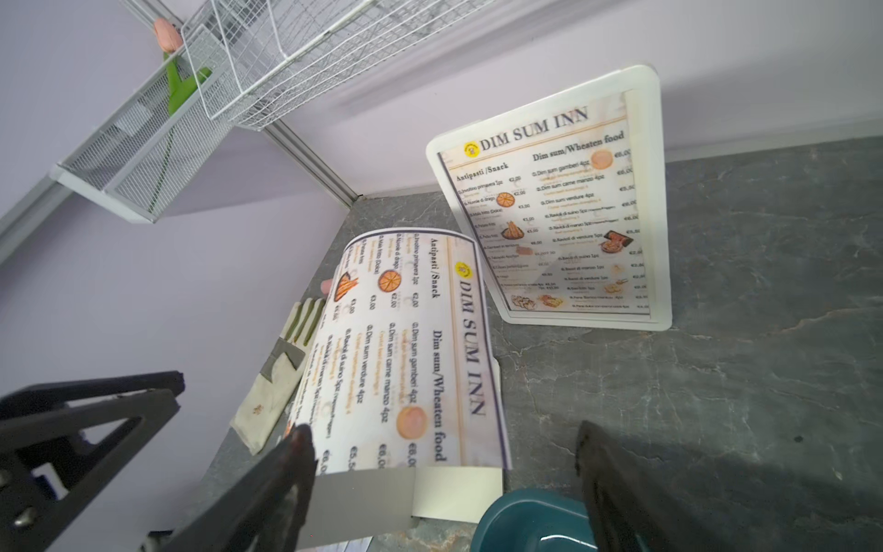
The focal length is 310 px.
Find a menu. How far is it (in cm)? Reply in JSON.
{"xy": [397, 403], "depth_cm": 14.9}
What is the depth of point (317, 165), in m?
0.731
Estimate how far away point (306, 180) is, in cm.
73.5
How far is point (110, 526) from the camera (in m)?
0.512
